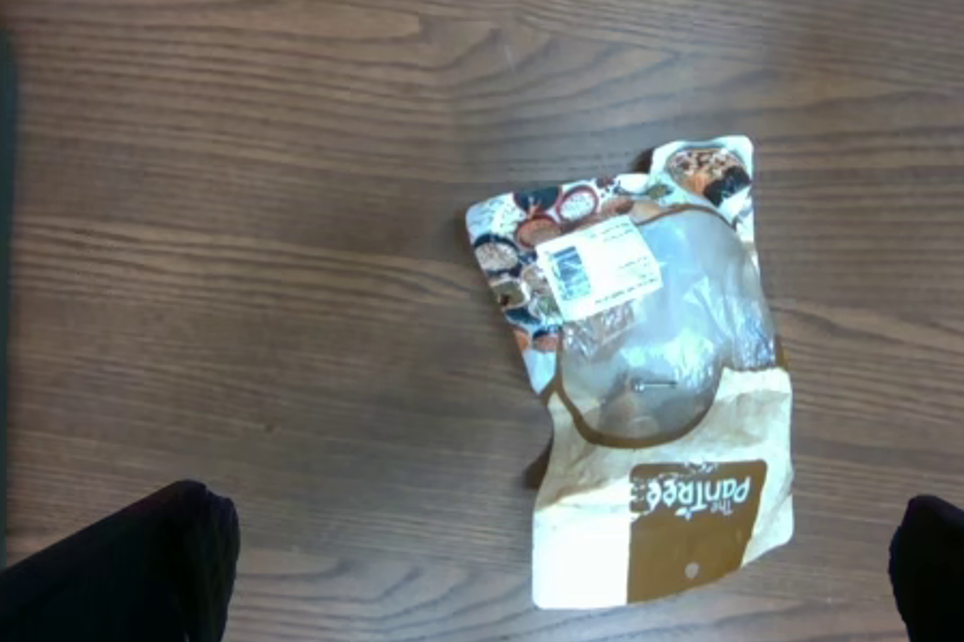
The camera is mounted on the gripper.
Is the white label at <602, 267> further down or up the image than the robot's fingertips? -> up
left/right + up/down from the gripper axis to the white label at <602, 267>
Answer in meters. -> 0.019 metres to the right; 0.063 metres down
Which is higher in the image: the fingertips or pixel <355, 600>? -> the fingertips
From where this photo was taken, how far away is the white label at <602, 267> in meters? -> approximately 0.317 metres
